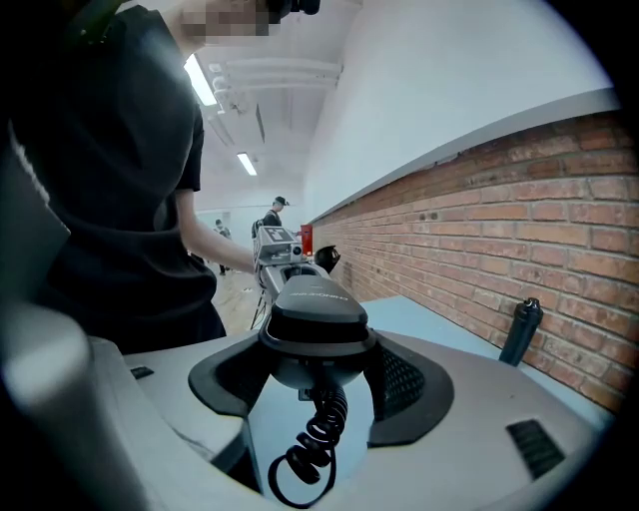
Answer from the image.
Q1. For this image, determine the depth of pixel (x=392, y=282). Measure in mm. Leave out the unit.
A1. 897

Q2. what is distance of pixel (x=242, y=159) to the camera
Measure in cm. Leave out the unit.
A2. 277.8

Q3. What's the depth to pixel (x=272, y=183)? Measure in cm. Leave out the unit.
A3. 420.8

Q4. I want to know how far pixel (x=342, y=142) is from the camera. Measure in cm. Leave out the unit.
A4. 115.9

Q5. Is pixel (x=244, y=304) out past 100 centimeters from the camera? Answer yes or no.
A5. yes

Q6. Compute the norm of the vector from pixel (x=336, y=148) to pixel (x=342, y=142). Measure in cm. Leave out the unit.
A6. 17.0

